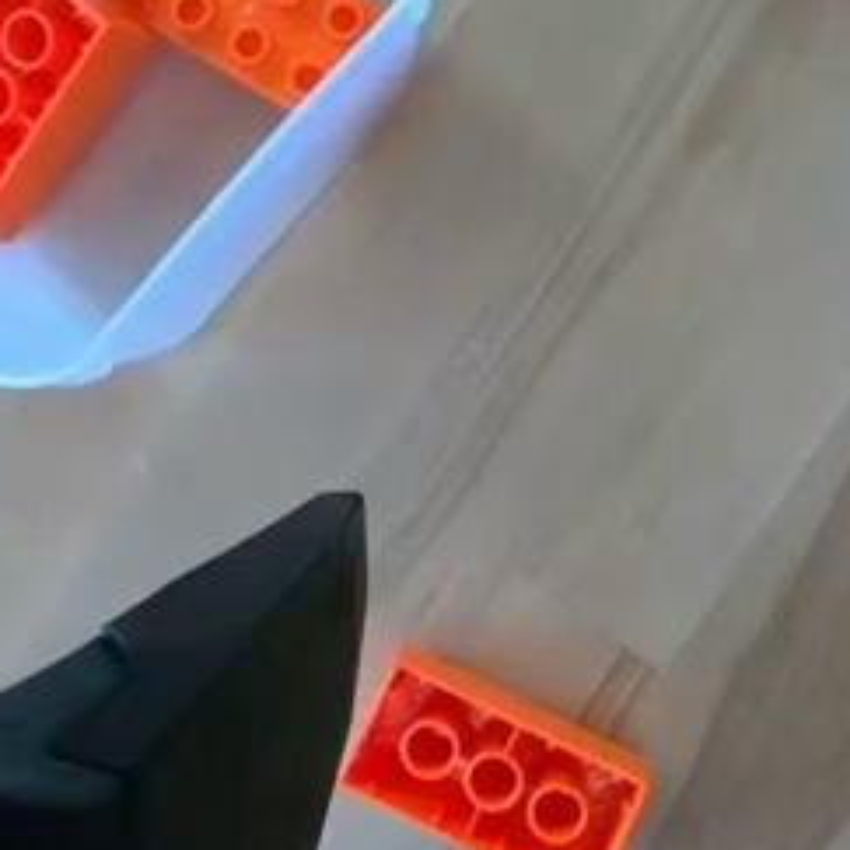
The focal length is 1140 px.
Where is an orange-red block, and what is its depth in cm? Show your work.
Location: (491, 774)
Endpoints: (462, 845), (532, 704)
Size in pixels = √((532 − 462)² + (845 − 704)²) = 157 px
Physical size ≈ 3.5 cm
Distance = focal length × physical size / size in pixels = 1140 × 3.5 / 157 = 25.4 cm
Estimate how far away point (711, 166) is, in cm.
28.1
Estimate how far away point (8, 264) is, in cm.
28.2
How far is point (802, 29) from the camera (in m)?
0.282
